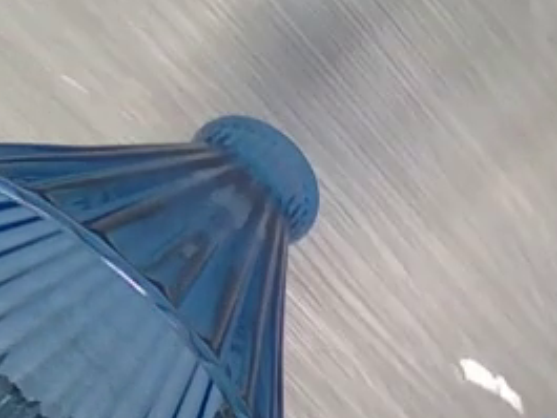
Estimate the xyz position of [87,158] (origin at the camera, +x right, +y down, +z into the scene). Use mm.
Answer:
(-31, -8, 152)

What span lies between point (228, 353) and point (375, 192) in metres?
0.20

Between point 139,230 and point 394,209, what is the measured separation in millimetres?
201

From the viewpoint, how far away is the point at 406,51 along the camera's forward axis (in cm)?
31.1

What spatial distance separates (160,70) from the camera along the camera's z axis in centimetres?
32.6

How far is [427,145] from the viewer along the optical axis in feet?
1.04

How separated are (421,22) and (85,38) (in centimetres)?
11.6

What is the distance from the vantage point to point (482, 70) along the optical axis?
30.8 cm

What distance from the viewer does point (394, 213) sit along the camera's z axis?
1.072 ft

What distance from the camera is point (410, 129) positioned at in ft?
1.04

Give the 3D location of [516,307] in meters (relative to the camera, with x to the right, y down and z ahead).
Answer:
(0.087, 0.036, 0.329)

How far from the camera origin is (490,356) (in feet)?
1.10

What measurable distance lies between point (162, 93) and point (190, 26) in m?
0.03

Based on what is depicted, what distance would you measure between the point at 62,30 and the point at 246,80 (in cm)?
6.7

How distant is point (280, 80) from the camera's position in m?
0.32

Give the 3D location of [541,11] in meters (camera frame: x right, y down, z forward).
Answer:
(0.085, -0.063, 0.300)

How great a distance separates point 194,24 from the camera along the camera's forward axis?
320 mm
